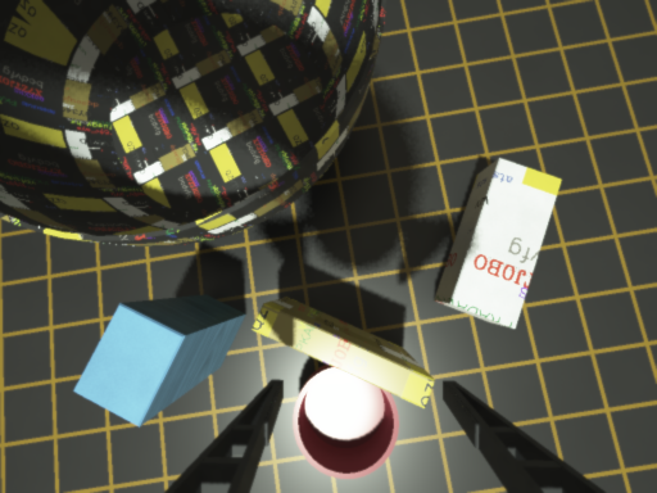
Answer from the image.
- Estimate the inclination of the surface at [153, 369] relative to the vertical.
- About 90°
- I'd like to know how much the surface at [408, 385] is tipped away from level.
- About 0°
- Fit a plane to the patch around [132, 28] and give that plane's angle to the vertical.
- About 37°
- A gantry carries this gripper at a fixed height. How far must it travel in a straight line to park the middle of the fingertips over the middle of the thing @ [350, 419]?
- About 4.6 centimetres
